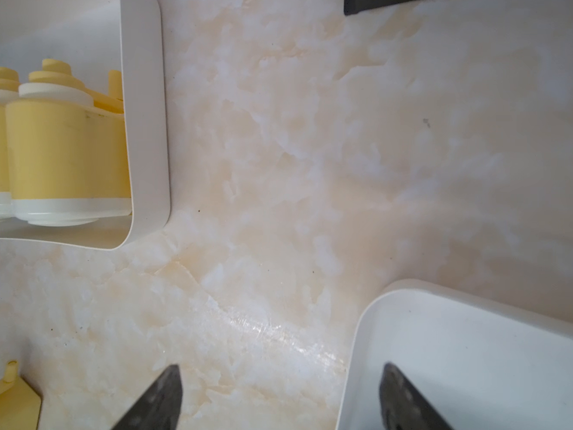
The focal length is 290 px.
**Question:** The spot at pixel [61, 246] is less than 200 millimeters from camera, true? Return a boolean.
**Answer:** False

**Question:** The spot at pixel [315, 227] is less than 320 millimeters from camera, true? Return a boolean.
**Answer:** True

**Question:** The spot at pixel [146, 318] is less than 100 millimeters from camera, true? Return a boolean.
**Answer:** False

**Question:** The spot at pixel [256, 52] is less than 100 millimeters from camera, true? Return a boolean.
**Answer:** False

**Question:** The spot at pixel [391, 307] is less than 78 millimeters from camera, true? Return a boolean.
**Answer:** False

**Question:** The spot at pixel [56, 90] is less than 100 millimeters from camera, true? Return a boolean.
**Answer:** False

